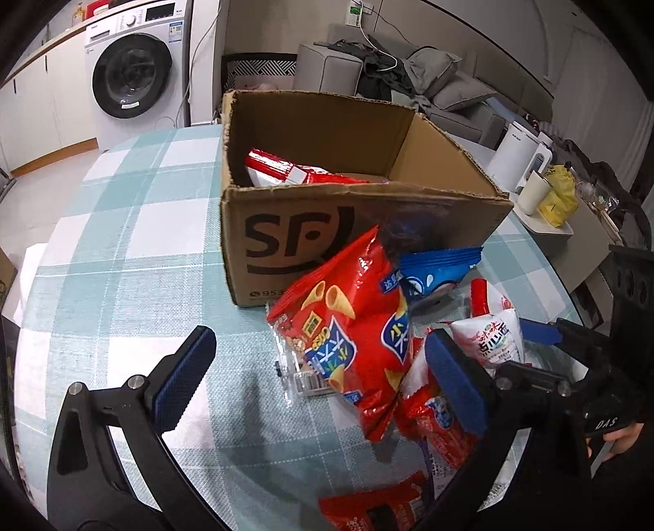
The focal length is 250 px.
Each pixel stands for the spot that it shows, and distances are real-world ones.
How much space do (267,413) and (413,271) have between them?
159mm

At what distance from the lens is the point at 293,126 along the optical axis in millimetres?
271

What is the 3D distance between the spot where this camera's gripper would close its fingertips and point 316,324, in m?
0.017

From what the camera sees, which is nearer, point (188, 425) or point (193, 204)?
point (188, 425)

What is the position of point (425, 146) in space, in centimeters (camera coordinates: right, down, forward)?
(13.6, -14.5, 28.4)

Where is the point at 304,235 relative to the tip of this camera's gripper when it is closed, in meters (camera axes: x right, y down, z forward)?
(-0.010, -0.048, 0.025)

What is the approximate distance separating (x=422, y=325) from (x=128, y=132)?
2.228m

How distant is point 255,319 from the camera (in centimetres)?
21.5

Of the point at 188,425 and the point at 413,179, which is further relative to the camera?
the point at 413,179

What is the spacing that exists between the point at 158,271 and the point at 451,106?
2.321 meters

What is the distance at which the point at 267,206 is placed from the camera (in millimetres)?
130

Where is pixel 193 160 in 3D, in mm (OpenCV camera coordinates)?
(-210, -159, 355)

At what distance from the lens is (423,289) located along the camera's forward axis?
0.588ft

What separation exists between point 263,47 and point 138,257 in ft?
8.063

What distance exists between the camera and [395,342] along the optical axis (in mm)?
128

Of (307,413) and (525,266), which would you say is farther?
(525,266)

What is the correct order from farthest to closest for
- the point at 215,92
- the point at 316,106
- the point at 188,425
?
the point at 215,92 → the point at 316,106 → the point at 188,425

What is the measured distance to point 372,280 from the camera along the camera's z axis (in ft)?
0.442

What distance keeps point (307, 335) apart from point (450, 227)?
0.456 feet

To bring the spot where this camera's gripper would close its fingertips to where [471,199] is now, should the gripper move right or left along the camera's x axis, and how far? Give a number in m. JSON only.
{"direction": "right", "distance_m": 0.114}

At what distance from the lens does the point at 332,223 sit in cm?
15.2

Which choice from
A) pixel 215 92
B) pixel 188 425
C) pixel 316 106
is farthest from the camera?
pixel 215 92

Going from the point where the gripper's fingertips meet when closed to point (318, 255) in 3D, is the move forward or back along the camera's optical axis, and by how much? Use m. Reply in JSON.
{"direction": "forward", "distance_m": 0.044}

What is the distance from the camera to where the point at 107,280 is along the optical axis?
0.653 feet

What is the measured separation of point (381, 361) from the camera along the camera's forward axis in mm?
124

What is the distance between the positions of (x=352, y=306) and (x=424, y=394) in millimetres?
69

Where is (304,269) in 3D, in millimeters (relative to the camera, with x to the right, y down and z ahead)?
(-12, 9, 185)
